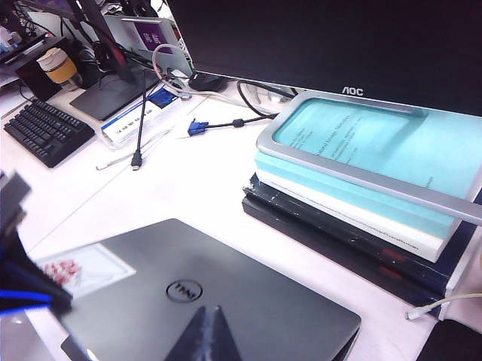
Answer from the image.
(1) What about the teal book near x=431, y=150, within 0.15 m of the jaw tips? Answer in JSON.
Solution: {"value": false}
